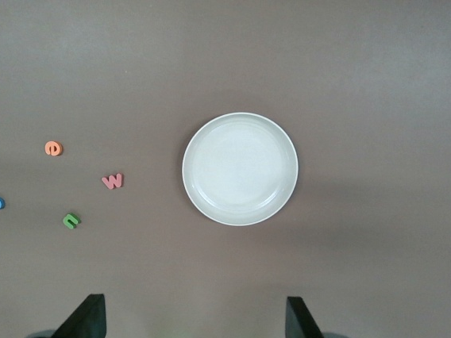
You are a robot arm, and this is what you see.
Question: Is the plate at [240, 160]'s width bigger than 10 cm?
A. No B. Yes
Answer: B. Yes

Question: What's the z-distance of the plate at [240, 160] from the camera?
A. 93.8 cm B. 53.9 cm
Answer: B. 53.9 cm

